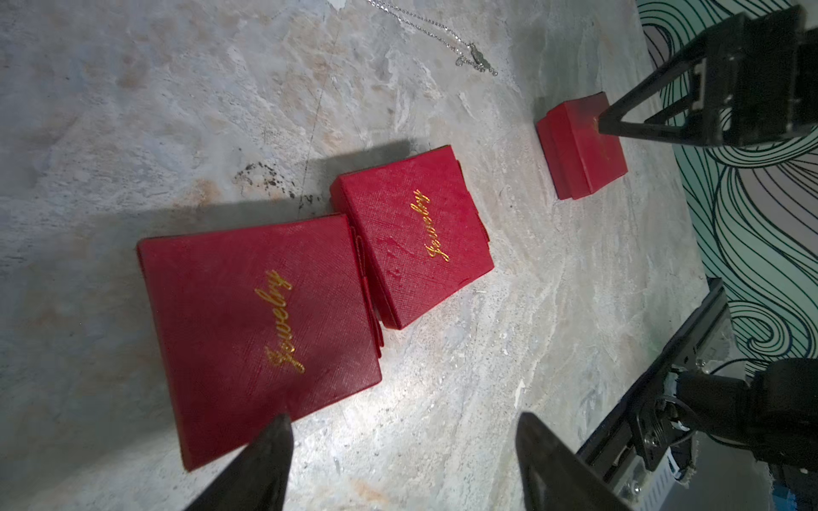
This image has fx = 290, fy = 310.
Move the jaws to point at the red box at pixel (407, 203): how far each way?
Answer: 0.002 metres to the right; 0.039 metres up.
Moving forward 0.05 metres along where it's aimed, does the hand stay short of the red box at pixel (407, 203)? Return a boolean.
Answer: True
